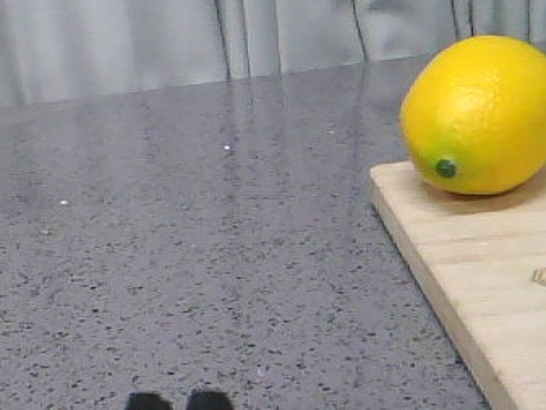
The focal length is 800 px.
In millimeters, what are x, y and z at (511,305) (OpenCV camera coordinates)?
(80, 34, 283)

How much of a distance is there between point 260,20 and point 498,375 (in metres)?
0.51

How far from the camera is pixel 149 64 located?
713 mm

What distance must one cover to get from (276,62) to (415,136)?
15.20 inches

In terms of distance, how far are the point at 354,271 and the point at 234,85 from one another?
37.7 centimetres

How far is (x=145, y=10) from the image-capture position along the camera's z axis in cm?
69.3

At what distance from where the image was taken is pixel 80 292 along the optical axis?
35.8 centimetres

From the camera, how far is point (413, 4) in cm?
71.7

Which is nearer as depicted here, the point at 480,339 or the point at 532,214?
the point at 480,339

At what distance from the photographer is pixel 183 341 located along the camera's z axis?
0.31 m

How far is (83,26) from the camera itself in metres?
0.70

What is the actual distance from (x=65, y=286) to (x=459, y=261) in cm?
17.4

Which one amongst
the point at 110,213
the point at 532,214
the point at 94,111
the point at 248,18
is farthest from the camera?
the point at 248,18

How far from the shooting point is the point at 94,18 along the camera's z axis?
69.9 centimetres

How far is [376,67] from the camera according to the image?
28.00 inches

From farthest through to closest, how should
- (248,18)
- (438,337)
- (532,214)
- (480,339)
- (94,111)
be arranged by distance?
(248,18) → (94,111) → (532,214) → (438,337) → (480,339)

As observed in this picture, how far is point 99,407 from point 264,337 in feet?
0.23

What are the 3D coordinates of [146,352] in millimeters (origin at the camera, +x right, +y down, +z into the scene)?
(-49, 57, 305)

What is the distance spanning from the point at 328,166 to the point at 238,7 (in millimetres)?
273

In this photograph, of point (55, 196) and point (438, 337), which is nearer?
point (438, 337)

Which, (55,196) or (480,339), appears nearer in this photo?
(480,339)

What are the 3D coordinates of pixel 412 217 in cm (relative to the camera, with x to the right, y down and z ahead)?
(6.0, 0.6, 35.7)

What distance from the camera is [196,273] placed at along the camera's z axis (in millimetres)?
365
